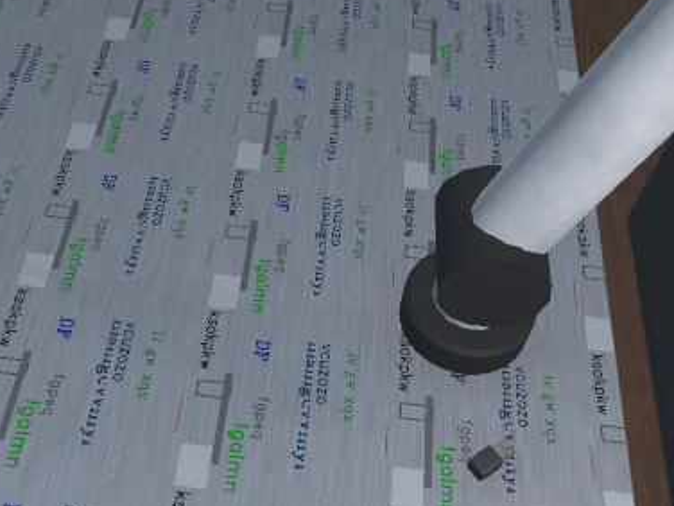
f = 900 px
> Does the point at (x=140, y=420) lie beyond 99 centimeters of the camera?
[A] Yes [B] No
[B]
> Does the plug located at (x=490, y=460) lie beyond 38 centimeters of the camera?
[A] Yes [B] No
[A]
> Does the point at (x=583, y=144) lie beyond 30 centimeters of the camera?
[A] Yes [B] No
[A]
> Does the point at (x=640, y=52) lie beyond 90 centimeters of the camera?
[A] No [B] Yes
[A]
> Does the point at (x=621, y=239) lie beyond 90 centimeters of the camera?
[A] No [B] Yes
[B]
> Does the point at (x=49, y=43) lie beyond 53 centimeters of the camera?
[A] No [B] Yes
[B]
